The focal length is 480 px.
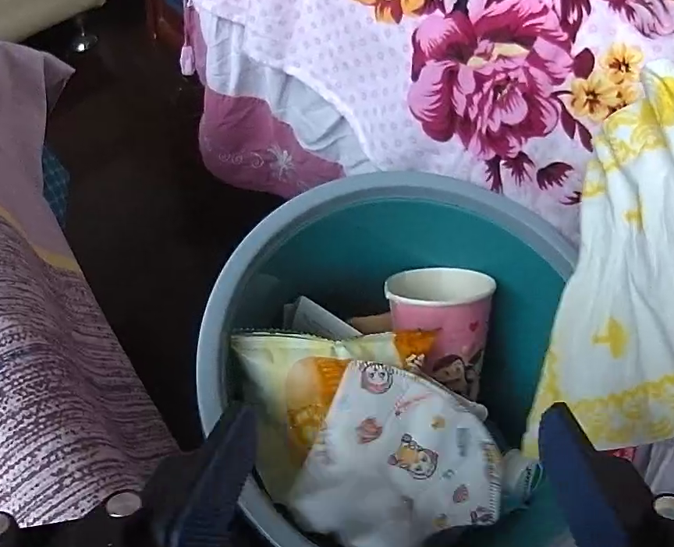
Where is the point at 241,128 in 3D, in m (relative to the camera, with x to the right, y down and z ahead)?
(-0.110, -0.164, 0.517)

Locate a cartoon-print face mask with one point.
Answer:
(407, 453)

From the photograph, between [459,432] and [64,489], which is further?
[459,432]

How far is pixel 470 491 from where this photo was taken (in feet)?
0.728

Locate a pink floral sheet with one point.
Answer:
[485,16]

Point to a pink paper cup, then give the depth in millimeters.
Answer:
(447,320), 270 millimeters

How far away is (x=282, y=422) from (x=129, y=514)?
0.165 metres

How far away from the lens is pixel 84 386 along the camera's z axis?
17.5cm

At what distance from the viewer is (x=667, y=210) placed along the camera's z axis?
0.131 metres

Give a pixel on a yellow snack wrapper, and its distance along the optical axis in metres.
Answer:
(282, 360), 0.232 metres

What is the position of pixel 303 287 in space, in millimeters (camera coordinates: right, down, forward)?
(-21, 8, 298)

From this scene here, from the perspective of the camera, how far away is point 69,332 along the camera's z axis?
0.208 meters

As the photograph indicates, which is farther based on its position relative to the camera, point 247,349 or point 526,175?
point 526,175

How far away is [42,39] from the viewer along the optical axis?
882 millimetres

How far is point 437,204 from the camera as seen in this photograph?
0.288 meters

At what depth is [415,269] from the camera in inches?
12.85

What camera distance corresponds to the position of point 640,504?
0.065 metres

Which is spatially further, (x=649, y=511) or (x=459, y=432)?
(x=459, y=432)

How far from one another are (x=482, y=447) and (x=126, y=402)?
0.182 m

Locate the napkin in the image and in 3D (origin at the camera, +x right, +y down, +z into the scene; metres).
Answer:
(665,282), at (0.109, 0.002, 0.133)

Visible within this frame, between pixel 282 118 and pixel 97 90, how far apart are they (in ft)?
2.422
